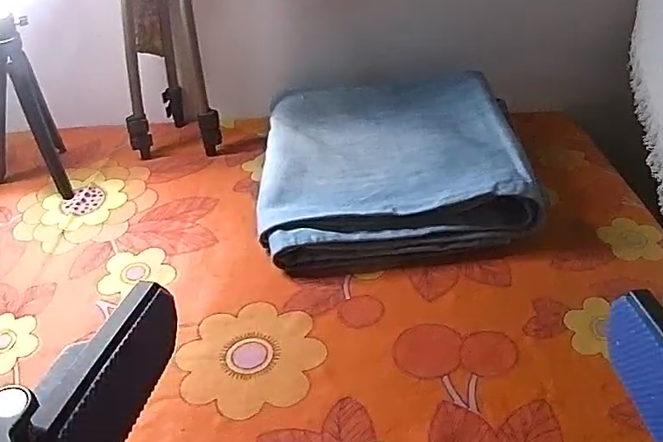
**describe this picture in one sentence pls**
A folded blue cloth sits on an orange floral-patterned surface, with tripod-like legs behind it and two gripper fingers in the foreground.

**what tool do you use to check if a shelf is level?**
a spirit level

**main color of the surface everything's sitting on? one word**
orange

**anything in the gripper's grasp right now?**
no, it's empty

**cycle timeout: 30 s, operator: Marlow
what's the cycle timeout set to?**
30 s

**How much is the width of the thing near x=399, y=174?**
Close to 0.242 m.

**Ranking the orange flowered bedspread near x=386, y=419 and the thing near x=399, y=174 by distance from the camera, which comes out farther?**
the thing near x=399, y=174

